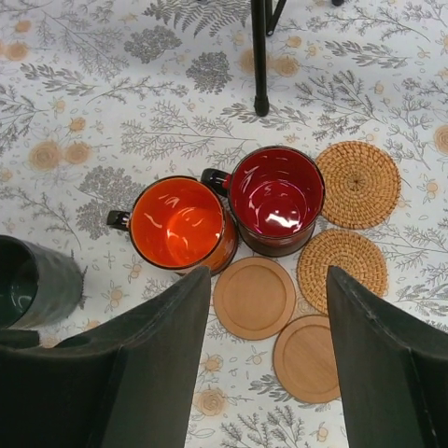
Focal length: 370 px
Q1. Approaching the orange cup @ x=180, y=226 to sweep it apart from the red cup @ x=273, y=190: come at it from the right or left, in camera terms?
A1. right

Q2. If the orange cup @ x=180, y=226 were shoved sideways into the red cup @ x=273, y=190, which side of the orange cup @ x=180, y=226 would take the hit, right or left, as the camera sees it?
A2. right

Q3. Which side edge, right or left, would the woven rattan coaster @ x=362, y=181 leave the frame through if it took the longest horizontal path out?
A3. left

